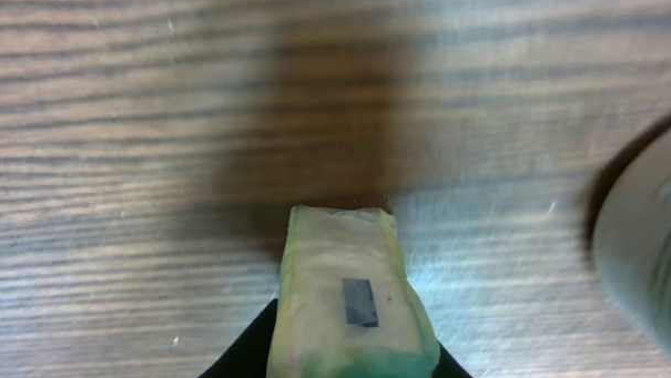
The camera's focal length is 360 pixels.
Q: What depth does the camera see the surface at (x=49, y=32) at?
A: 80 mm
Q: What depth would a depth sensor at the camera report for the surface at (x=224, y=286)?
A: 106 mm
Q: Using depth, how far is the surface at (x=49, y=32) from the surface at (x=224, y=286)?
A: 75 mm
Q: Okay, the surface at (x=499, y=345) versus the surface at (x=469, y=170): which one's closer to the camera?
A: The surface at (x=469, y=170)
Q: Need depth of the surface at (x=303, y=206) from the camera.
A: 95 mm
